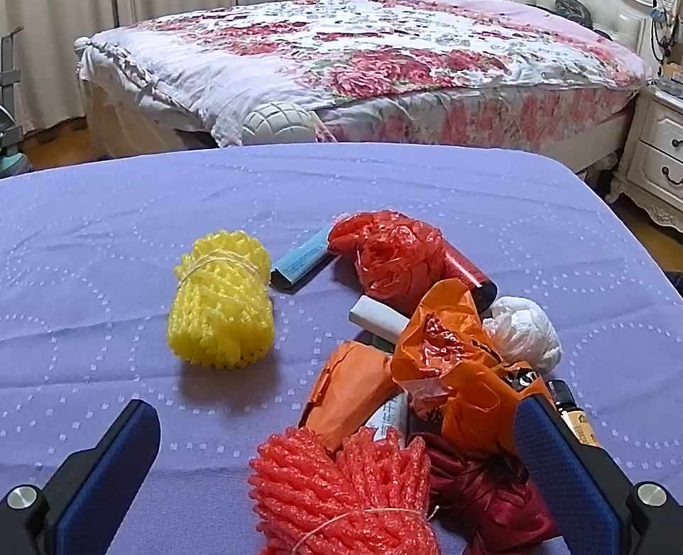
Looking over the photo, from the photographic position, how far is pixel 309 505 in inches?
4.58

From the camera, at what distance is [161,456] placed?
0.547 ft

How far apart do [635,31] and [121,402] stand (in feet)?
7.423

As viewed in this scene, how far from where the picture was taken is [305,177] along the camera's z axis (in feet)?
1.177

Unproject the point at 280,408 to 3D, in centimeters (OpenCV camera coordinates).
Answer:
(-2.8, 5.9, 19.0)

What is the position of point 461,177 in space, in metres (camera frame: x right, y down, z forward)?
(0.105, -0.088, 0.367)

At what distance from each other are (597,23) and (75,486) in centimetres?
231.8

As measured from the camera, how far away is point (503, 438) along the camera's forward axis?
0.480ft

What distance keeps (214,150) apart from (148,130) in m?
0.635

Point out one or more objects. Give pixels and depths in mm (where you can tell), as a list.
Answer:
- bed (365, 69): 645 mm
- orange snack bag (444, 367): 161 mm
- red plastic bag (390, 257): 221 mm
- white crumpled wad (525, 331): 179 mm
- red foam net (351, 523)
- yellow foam net (223, 303)

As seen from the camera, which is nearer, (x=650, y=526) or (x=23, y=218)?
(x=650, y=526)

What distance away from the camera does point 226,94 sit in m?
0.546

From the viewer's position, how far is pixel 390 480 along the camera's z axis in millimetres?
129

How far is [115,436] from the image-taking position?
0.086 meters

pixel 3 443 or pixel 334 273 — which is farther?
pixel 334 273

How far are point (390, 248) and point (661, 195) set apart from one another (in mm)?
1764

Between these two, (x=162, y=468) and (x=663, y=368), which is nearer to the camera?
(x=162, y=468)

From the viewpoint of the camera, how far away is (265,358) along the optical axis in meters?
0.214
